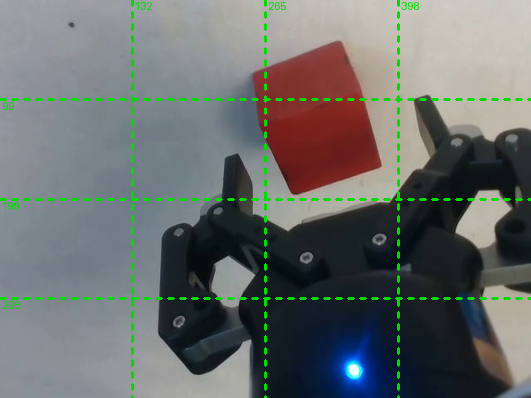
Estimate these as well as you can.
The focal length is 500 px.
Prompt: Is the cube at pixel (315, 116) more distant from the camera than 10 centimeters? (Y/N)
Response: Y

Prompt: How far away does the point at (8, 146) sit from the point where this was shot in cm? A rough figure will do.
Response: About 29 centimeters

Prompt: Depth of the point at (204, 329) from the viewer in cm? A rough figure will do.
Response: About 15 centimeters

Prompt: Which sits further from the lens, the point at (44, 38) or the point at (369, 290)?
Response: The point at (44, 38)

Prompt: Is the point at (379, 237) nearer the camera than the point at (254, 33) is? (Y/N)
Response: Y

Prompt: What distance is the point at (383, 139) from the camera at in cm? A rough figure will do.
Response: About 31 centimeters

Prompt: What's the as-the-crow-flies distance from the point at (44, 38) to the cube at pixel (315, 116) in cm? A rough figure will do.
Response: About 14 centimeters

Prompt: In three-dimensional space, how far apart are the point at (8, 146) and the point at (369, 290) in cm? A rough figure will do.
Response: About 25 centimeters

